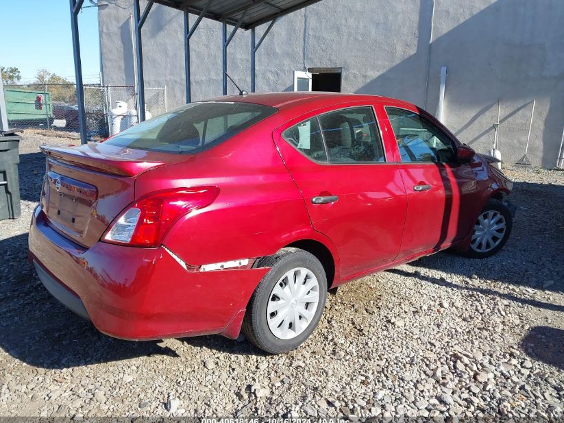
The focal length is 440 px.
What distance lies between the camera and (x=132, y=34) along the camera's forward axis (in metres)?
16.8

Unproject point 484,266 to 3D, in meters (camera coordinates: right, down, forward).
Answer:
(2.12, 0.58, 4.61)

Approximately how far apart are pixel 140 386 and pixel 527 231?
17.4ft

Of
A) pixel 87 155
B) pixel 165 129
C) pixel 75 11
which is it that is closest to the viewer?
pixel 87 155

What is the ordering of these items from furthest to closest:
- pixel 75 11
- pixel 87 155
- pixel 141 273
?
1. pixel 75 11
2. pixel 87 155
3. pixel 141 273

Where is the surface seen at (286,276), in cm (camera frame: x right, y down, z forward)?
(3, 42, 283)

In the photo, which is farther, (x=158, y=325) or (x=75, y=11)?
(x=75, y=11)

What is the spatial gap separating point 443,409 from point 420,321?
1.02 m

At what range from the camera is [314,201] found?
291cm

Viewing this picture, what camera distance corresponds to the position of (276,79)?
46.3 ft

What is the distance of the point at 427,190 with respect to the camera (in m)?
3.75

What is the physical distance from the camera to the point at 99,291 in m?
2.37

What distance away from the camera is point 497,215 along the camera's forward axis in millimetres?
4710

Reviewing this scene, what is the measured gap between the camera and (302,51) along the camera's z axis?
13.6 meters

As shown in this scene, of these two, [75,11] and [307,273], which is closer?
[307,273]

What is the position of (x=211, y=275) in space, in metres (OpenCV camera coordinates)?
(-0.40, 0.37, 2.48)

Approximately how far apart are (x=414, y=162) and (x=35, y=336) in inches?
127

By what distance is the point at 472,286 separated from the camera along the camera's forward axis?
414 cm

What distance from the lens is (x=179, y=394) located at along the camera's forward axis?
2.56m

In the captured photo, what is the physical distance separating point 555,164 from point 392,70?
5011 mm

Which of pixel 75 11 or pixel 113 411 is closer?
pixel 113 411

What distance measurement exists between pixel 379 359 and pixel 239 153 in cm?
167

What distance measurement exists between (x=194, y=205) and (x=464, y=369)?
6.72 ft
